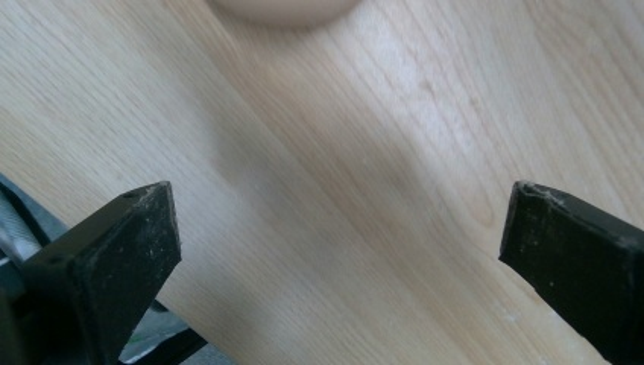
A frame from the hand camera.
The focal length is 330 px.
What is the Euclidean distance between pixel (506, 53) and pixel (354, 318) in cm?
11.8cm

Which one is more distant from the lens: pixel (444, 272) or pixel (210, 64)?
pixel (444, 272)

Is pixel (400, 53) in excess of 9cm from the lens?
yes

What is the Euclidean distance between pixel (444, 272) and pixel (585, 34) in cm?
10.1cm

